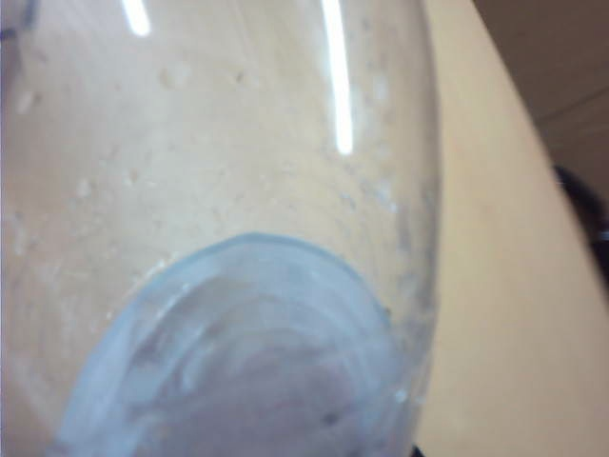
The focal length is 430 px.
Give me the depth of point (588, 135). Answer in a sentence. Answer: That's 42.2 inches.
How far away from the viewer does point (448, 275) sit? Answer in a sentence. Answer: I'd say 15.8 inches.
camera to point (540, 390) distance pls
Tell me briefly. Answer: Looks like 17.9 inches.
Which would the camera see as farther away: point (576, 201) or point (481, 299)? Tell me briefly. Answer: Probably point (576, 201).
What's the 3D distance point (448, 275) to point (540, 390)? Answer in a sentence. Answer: The distance is about 7.0 inches.
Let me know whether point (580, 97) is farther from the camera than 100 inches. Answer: no
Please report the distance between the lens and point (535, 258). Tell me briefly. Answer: Maybe 20.6 inches.
